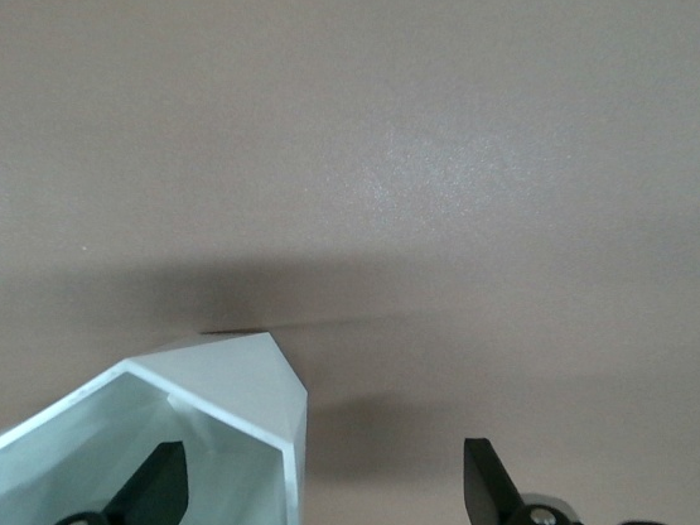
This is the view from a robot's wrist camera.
(1) When you look at this photo, can you tell me which of the two, the cup at column 247, row 391 or pixel column 265, row 294, is positioned farther away from the camera that took it?
Solution: Pixel column 265, row 294, it's more distant.
(2) In three-dimensional space, how far apart are the cup at column 247, row 391 and pixel column 399, row 477 (cm)?
Solution: About 9.3cm.
(3) Checking: how far is pixel column 251, row 335 from my camera right now (cm)?
Solution: Maybe 20.9cm.
(4) Estimate how far pixel column 204, row 18 lies from pixel column 25, row 311 in the physical scene. Answer in cm.
Solution: Estimated: 14.7cm.
(5) Pixel column 435, row 489 is less than 30cm from camera, true?
Solution: yes
(6) Next, the distance between pixel column 435, row 489 and pixel column 251, row 335. Answer in cm.
Solution: Looks like 10.8cm.
